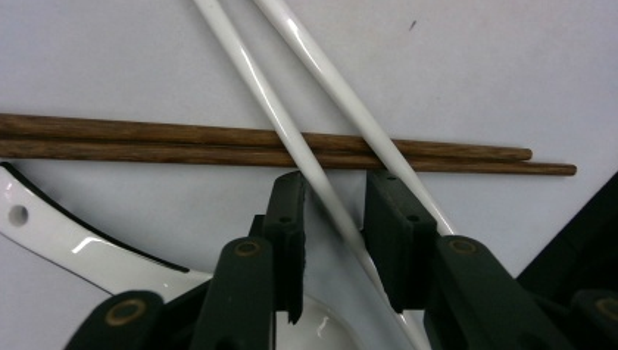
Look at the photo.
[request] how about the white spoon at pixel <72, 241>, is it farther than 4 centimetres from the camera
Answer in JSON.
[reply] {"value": true}
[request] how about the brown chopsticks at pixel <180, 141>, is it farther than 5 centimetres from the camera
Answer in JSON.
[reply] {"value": true}
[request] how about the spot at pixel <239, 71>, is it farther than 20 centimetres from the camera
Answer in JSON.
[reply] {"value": false}
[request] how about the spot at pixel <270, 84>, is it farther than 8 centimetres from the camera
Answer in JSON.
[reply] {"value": true}
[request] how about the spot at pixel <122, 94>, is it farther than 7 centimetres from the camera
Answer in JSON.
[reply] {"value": true}
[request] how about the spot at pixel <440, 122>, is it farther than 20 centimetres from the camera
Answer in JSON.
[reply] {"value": false}
